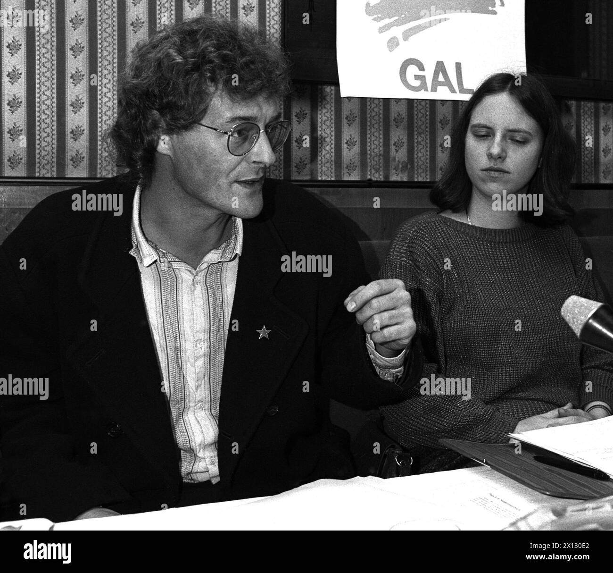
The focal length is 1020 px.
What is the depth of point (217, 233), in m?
1.698
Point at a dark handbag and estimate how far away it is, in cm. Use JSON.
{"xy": [380, 452], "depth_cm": 178.3}
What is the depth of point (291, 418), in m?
1.636
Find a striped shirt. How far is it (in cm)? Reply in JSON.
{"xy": [198, 340], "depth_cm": 161.7}
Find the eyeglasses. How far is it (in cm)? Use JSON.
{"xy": [252, 134], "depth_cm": 163.7}
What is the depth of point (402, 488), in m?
1.224
